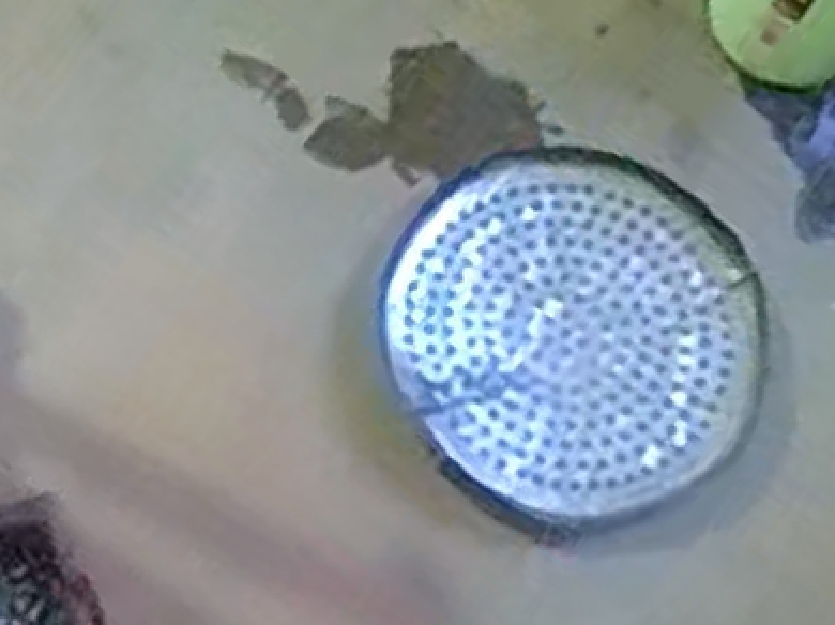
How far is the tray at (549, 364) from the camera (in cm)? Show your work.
Opposite edges: (571, 145), (571, 535)
Physical size: about 39.9 cm
Apparent size = 535 - 145 = 390 px
Focal length: about 1460 px
Distance = focal length * physical size / apparent size = 1460 * 39.9 / 390 = 149.4 cm
